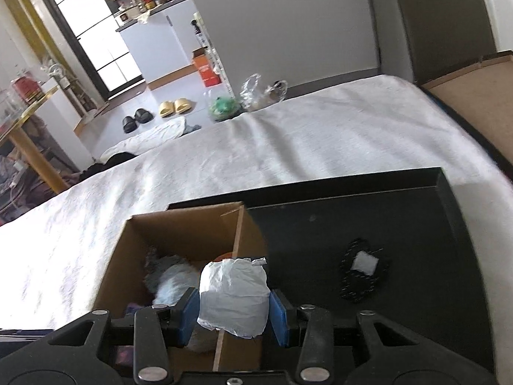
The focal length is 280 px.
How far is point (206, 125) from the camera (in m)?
1.45
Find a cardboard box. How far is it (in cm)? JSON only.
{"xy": [116, 265], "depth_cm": 27.4}
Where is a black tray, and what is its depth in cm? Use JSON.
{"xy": [412, 213], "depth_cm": 27.9}
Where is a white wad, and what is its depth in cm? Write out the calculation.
Location: (232, 298)
Opposite edges: (231, 333), (237, 258)
Apparent span = √((237 - 231)² + (333 - 258)²) = 75 px
Real span ≈ 3.6 cm
Depth = focal length · real span / apparent span = 280 · 3.6 / 75 = 13.4 cm
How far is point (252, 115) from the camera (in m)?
0.53
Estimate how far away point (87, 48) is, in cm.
217.2
